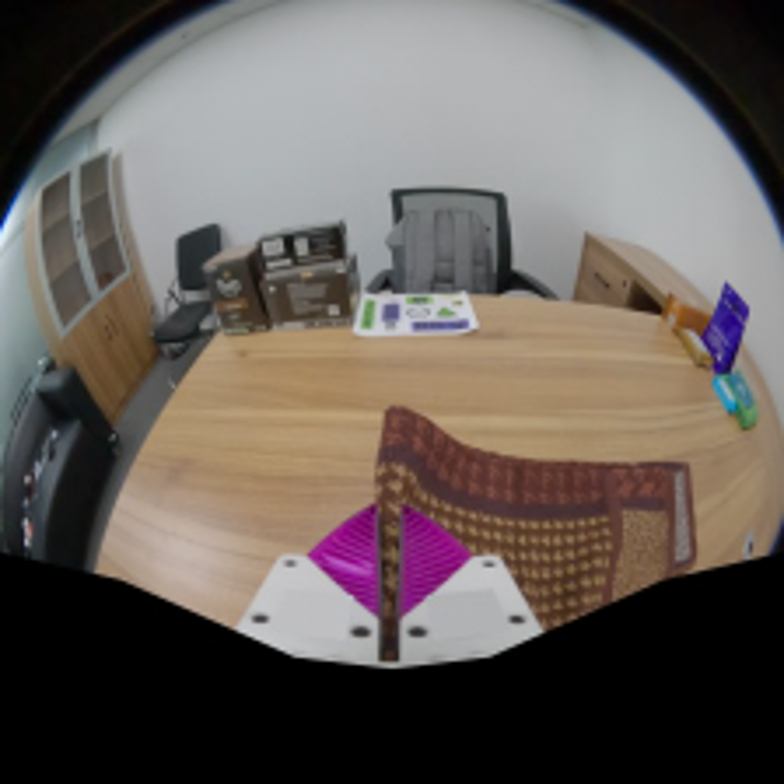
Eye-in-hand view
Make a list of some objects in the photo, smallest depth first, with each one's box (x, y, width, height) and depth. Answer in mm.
1. brown cardboard box: [259, 220, 87, 53]; 394 mm
2. brown cardboard box: [203, 245, 67, 87]; 411 mm
3. brown cardboard box: [262, 256, 98, 73]; 442 mm
4. white printed paper: [354, 290, 126, 46]; 506 mm
5. grey backpack: [385, 210, 112, 84]; 836 mm
6. black office chair: [368, 186, 188, 115]; 847 mm
7. wooden drawer cabinet: [574, 234, 94, 78]; 917 mm
8. black office chair: [154, 224, 66, 164]; 1544 mm

